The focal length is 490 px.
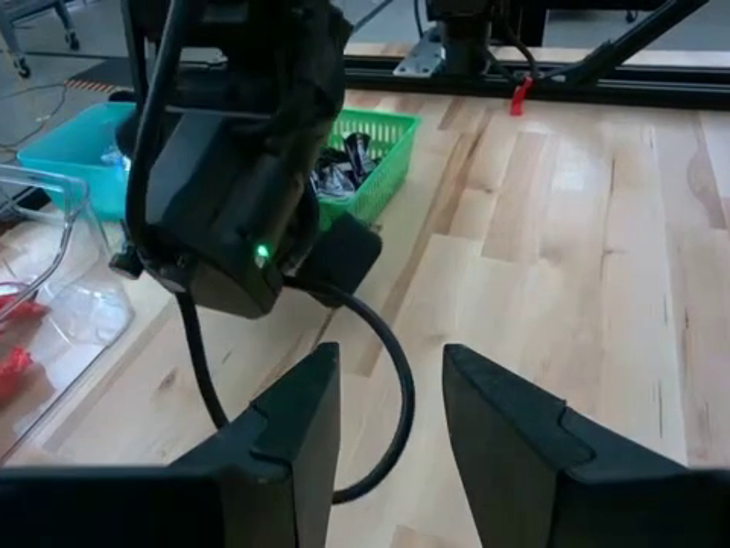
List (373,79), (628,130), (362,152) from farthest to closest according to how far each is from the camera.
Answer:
(373,79) → (628,130) → (362,152)

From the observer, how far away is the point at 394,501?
254 millimetres

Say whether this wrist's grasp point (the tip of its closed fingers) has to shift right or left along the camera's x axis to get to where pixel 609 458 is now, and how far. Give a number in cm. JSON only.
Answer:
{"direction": "right", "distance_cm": 2.4}

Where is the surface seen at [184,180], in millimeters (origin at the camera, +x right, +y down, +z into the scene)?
(-67, -35, 181)

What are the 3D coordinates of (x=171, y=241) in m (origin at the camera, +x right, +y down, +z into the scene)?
(-0.072, -0.012, 0.181)

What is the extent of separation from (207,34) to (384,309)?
0.219 meters

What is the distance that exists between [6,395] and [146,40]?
0.256m

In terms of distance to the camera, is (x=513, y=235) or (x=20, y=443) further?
(x=513, y=235)

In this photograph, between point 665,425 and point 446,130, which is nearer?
point 665,425

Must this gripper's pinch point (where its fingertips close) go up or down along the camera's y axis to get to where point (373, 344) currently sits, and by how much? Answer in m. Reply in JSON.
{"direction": "down", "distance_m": 0.028}

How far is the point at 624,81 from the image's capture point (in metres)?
0.574

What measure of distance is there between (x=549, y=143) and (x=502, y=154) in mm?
53

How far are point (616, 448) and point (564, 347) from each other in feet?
0.900

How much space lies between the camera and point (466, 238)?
0.410 meters

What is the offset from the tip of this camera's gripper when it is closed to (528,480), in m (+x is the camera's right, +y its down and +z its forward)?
(0.016, 0.008, -0.042)

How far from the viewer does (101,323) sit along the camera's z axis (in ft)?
1.207

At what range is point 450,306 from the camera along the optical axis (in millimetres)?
354

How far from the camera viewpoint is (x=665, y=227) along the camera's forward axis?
0.401 m

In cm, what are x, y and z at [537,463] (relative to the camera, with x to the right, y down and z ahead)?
(2.2, 2.5, 6.4)

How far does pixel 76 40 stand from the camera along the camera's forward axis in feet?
13.147

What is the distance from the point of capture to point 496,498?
78mm

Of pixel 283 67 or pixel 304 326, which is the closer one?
pixel 283 67

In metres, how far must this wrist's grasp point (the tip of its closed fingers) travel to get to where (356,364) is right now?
0.217

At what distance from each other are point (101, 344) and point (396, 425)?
22.4 cm

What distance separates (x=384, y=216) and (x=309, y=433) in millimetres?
383

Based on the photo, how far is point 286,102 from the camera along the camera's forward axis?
196mm

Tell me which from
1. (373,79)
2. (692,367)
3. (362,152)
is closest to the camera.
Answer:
(692,367)
